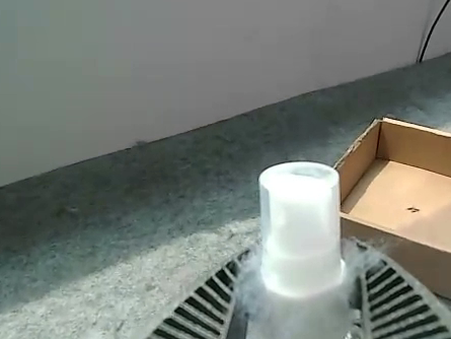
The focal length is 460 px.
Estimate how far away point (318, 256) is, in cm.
10.0
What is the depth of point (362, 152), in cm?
41.4
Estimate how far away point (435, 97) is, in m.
0.573
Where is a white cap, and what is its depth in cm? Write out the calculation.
Location: (298, 191)
Opposite edges: (299, 162), (303, 297)
Size in the image = sqrt((303 - 299)**2 + (297 - 162)**2) = 135 px
True size ~ 3.0 cm
Depth = focal length * true size / size in the image = 460 * 3.0 / 135 = 10.2 cm
